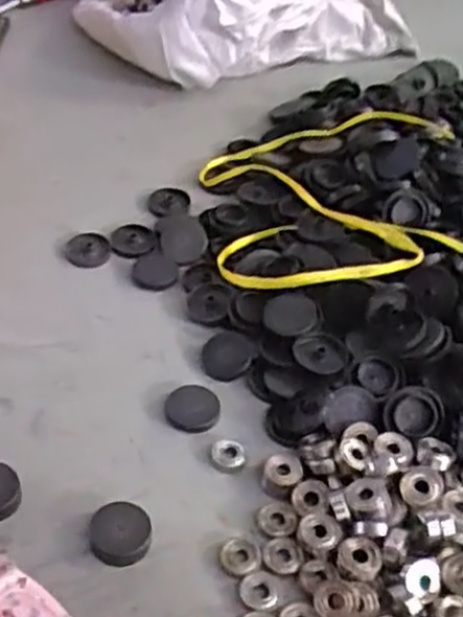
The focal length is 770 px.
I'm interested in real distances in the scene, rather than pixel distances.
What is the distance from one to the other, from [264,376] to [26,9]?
526mm

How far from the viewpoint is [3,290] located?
0.532m

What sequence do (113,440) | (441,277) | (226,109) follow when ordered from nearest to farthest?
(113,440), (441,277), (226,109)

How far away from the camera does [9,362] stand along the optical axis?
485mm

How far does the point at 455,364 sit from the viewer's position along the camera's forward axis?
468 millimetres

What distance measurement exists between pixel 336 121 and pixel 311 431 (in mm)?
306

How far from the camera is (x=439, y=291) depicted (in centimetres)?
49.7

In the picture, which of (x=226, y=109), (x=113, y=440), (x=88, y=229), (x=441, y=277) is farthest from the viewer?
(x=226, y=109)

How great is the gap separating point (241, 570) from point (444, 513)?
0.361 feet

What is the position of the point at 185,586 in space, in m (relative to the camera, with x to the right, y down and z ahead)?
(-0.024, 0.145, 0.389)

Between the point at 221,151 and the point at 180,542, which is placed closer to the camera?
the point at 180,542

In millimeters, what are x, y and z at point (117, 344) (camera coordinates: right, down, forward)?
(-75, 24, 502)

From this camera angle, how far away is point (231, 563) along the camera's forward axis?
1.300 ft

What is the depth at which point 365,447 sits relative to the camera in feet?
1.448

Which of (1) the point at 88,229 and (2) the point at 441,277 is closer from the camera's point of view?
(2) the point at 441,277

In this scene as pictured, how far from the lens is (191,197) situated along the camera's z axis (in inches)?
24.61

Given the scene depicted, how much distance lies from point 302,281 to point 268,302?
2.6cm

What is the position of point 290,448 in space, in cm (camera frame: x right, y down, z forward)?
(3.4, 8.3, 45.2)

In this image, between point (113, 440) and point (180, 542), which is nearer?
point (180, 542)

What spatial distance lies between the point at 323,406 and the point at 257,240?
16.1cm

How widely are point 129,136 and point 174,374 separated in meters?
0.257

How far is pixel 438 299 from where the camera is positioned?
496 mm

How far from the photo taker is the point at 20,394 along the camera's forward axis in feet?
1.537
